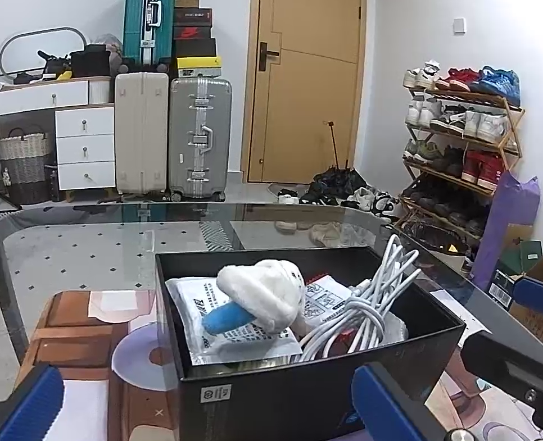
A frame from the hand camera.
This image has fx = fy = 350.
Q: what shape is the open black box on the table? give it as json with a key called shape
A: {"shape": "rectangular"}
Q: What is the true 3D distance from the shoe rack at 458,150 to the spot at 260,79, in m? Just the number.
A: 1.42
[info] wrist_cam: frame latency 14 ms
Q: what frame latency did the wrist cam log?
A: the wrist cam logged a frame latency of 14 ms.
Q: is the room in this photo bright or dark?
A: bright and evenly lit
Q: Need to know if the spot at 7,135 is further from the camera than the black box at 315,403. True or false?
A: true
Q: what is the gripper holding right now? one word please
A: nothing
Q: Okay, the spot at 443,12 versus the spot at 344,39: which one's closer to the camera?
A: spot at 443,12
